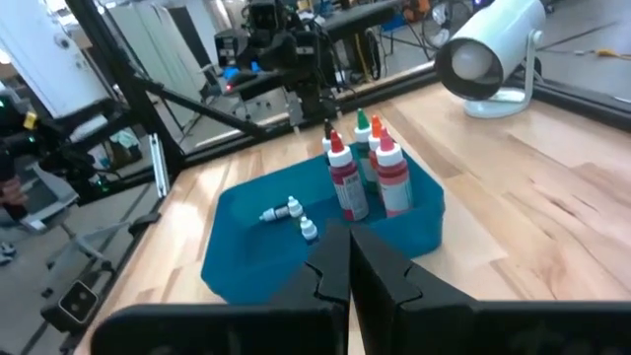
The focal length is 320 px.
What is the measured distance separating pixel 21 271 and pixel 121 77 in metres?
2.858

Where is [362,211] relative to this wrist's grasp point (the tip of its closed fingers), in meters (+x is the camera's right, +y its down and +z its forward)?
(0.048, 0.023, 0.300)

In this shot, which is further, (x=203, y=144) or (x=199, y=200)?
(x=203, y=144)

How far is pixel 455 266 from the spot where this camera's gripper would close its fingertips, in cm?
24.9

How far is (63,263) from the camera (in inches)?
91.19

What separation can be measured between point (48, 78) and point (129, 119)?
3727 mm

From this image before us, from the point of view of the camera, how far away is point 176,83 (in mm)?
4276

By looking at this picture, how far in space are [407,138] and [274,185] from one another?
0.843 feet

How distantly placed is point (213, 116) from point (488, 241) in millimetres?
644

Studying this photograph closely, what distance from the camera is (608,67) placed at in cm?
239.8

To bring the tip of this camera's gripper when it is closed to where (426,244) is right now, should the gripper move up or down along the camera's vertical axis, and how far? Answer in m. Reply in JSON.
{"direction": "down", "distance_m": 0.048}

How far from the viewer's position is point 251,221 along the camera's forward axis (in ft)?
1.579

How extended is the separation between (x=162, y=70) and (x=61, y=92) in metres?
1.119

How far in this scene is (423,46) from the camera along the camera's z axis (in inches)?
145.97

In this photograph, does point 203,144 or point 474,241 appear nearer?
point 474,241

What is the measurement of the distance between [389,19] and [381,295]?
4.683ft

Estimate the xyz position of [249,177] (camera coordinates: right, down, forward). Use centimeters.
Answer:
(-13.2, -0.4, 63.9)

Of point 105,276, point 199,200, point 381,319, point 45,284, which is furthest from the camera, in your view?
point 45,284

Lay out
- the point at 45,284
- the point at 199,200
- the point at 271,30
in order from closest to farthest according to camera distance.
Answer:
1. the point at 271,30
2. the point at 199,200
3. the point at 45,284

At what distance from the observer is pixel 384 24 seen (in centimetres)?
130.6

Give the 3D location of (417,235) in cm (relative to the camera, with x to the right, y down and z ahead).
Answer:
(10.0, 5.6, 31.7)

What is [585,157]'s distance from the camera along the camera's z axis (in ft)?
1.255

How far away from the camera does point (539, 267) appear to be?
28.4 cm

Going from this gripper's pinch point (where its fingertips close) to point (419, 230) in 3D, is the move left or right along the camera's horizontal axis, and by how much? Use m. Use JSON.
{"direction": "right", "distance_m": 0.091}

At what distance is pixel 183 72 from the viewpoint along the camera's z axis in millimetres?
4303

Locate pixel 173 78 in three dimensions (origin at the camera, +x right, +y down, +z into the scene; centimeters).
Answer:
(-190.0, -133.6, 422.7)

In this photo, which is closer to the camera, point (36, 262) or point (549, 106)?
point (549, 106)
